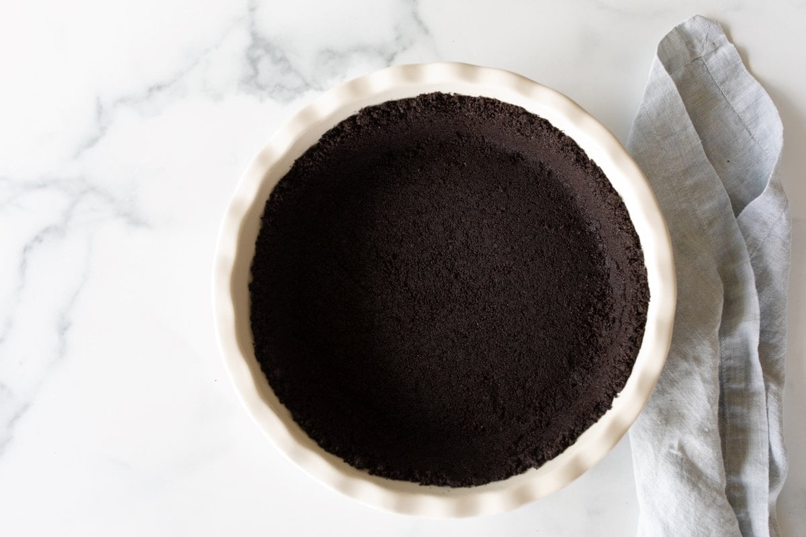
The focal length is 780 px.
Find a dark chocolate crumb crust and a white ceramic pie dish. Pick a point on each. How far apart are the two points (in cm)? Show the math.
Dark chocolate crumb crust: at (446, 290), depth ~ 47.8 cm
White ceramic pie dish: at (245, 250), depth ~ 44.6 cm
Offset across the image ~ 11.9 cm
Depth offset = 47.8 - 44.6 = 3.2 cm
Straight-line distance = sqrt(offset across the image**2 + depth offset**2) = sqrt(11.9**2 + 3.2**2) = 12.3 cm
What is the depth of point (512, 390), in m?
0.477
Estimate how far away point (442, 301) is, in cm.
47.8
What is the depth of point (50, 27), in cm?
49.4
